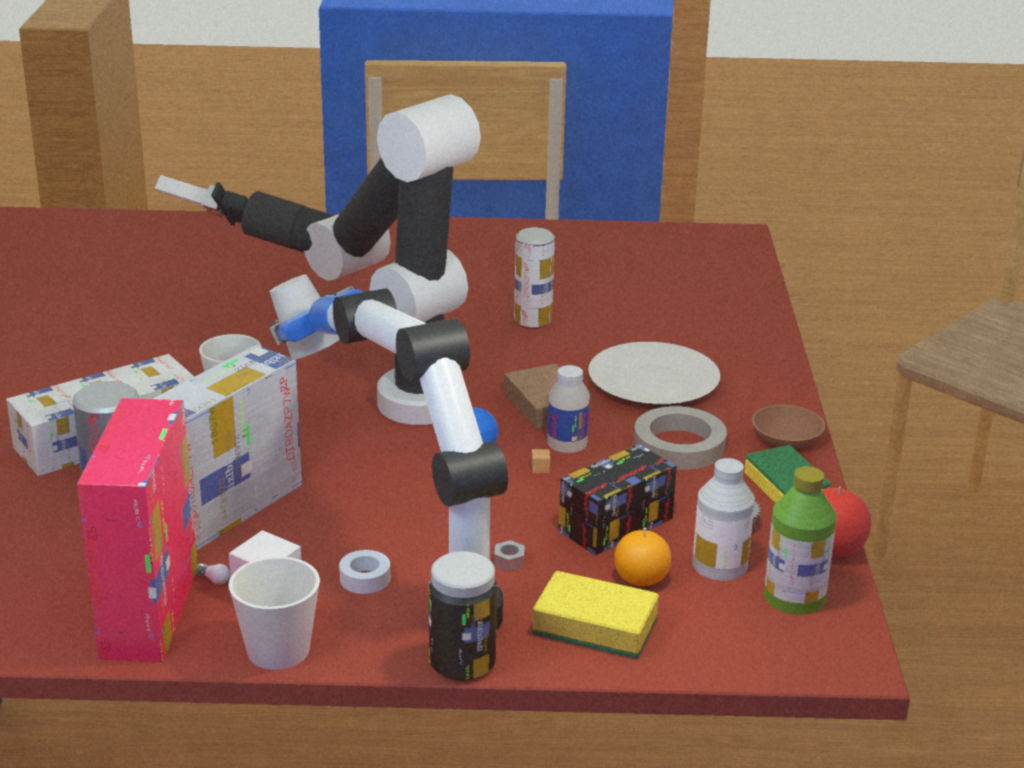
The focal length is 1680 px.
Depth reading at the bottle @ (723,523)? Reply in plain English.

Estimated at 5.9 feet.

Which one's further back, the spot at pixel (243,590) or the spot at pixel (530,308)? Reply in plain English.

The farther one is the spot at pixel (530,308).

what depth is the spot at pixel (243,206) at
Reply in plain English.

It's roughly 7.7 feet from the lens.

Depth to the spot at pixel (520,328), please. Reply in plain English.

About 7.7 feet from the camera.

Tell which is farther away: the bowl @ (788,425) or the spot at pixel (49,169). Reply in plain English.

The spot at pixel (49,169) is further.

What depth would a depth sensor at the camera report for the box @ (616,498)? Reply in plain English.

That's 6.1 feet.

